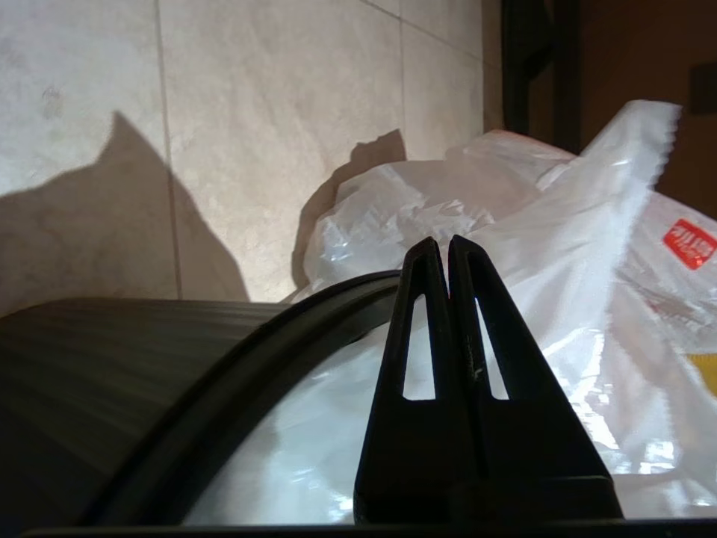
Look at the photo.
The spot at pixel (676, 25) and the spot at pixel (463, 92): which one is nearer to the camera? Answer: the spot at pixel (463, 92)
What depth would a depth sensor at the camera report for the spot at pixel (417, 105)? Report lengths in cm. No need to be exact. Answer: The depth is 59 cm.
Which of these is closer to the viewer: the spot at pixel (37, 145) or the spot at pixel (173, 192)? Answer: Looks like the spot at pixel (37, 145).
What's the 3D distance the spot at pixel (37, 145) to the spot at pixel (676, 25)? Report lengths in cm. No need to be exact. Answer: Around 93 cm, point to point.
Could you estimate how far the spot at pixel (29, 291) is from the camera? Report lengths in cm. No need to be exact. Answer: Estimated at 31 cm.
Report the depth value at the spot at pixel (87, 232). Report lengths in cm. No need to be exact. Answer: 34 cm or so.
